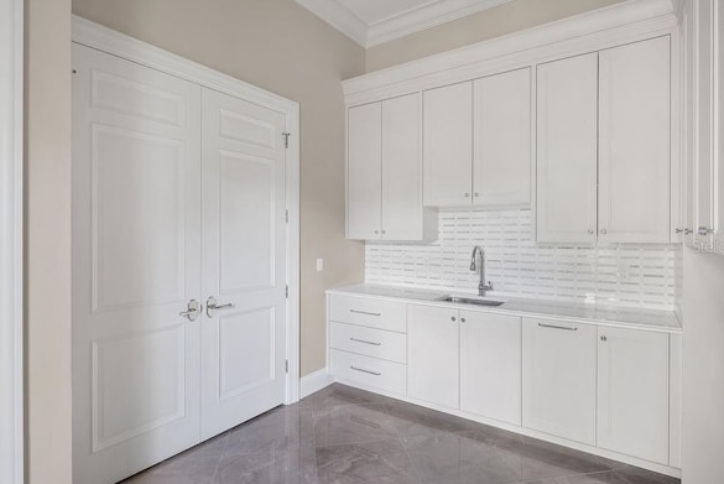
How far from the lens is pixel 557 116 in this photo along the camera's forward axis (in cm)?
270

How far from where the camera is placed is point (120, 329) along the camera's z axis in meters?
2.19

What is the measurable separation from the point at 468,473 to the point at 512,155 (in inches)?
80.2

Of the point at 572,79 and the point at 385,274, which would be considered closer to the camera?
the point at 572,79

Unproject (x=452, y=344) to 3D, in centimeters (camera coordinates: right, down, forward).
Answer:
(64, 72, 290)

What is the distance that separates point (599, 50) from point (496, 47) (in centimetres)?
65

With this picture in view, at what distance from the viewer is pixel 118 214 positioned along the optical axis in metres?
2.17

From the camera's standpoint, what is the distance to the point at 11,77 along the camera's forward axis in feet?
4.27

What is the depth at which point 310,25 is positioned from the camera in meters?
3.39

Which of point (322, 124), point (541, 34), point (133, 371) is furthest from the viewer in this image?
point (322, 124)

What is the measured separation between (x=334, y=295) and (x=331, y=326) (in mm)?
274

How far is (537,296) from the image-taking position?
310 cm

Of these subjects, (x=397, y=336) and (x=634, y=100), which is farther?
(x=397, y=336)

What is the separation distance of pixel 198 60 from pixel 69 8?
3.75ft

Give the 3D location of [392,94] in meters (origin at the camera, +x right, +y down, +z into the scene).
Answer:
(0.26, -1.22, 3.43)

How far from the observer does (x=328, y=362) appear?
11.7ft

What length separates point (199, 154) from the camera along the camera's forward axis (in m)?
2.55

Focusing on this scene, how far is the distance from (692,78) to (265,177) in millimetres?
2499

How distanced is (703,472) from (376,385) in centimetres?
203

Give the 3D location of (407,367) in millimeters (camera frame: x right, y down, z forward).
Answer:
(348, 948, 3119)

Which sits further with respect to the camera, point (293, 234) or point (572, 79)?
point (293, 234)

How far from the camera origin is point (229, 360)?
2764 millimetres

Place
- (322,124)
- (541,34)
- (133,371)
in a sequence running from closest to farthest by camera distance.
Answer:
(133,371), (541,34), (322,124)
